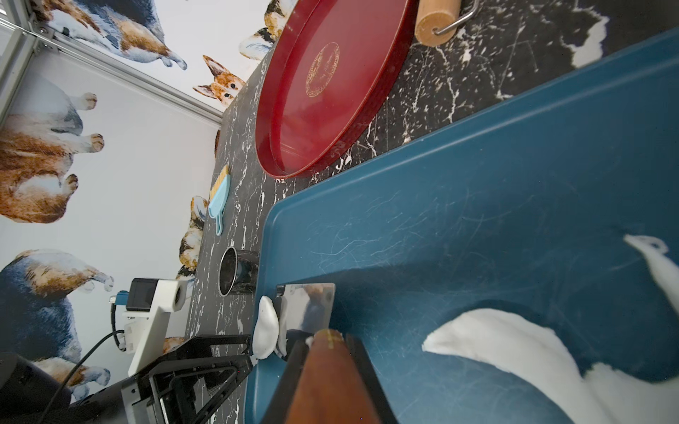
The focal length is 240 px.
Question: Along the viewing direction, how far away is the surface at (x=587, y=16)? Tell me briefly.
Answer: 129 millimetres.

Question: The surface at (x=587, y=16) from the surface at (x=334, y=53), distance? Tell me briefly.
Answer: Somewhere around 250 millimetres.

Question: Quick check: how far is the surface at (x=571, y=16) from the surface at (x=506, y=34)? Tell me briefly.
Answer: I get 31 millimetres.

Question: How far does the camera sit from the surface at (x=258, y=304)? Tell me briefly.
Answer: 326 millimetres or so.

Question: Is the surface at (x=334, y=53) in excess of 400 millimetres from the lens?
Answer: No

Question: Can you tell how far the surface at (x=436, y=51) is from the camera? Tell me briefly.
Answer: Somewhere near 197 millimetres.

Question: What's the camera's distance to the surface at (x=236, y=178)? Tell me briefly.
Answer: Roughly 527 millimetres from the viewpoint.

